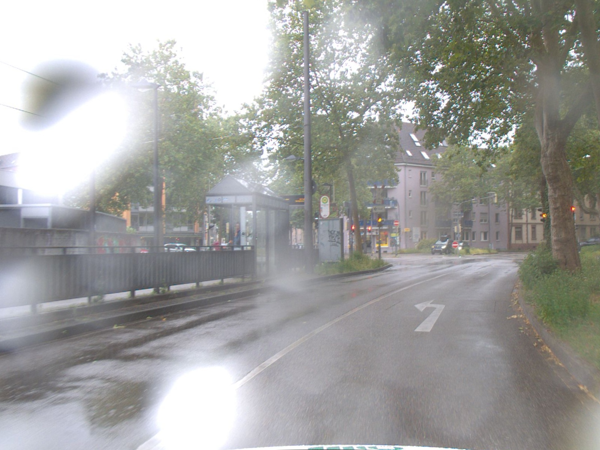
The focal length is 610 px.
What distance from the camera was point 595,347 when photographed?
616 cm

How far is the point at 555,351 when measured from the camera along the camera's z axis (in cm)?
705

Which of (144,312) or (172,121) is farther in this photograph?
(172,121)

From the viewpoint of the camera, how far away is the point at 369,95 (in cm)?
2951

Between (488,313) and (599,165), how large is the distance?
24.9 m

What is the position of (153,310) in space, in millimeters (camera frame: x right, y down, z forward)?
(-2832, 1575, 11825)

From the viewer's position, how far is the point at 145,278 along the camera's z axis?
1279 cm

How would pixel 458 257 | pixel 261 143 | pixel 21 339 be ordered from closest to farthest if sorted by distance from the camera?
pixel 21 339
pixel 261 143
pixel 458 257

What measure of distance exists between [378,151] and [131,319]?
25951 millimetres

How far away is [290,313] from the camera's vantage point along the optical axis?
1117cm

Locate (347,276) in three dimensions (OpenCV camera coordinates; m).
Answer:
(1.98, 2.06, 25.09)

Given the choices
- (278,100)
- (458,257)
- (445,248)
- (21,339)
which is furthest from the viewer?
(445,248)

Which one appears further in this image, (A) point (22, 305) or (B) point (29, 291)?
(A) point (22, 305)

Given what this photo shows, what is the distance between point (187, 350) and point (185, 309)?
17.7ft

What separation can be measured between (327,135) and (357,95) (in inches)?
95.2

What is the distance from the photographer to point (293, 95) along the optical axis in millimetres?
36661

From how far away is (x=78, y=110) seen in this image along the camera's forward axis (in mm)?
56571

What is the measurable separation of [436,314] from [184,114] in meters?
41.5

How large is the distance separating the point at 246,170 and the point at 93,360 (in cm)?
6890

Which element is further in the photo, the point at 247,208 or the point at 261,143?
the point at 261,143

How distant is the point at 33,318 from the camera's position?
9355 millimetres

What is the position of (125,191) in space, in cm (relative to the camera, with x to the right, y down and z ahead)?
(-1368, -251, 4820)

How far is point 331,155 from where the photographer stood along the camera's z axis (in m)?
36.2
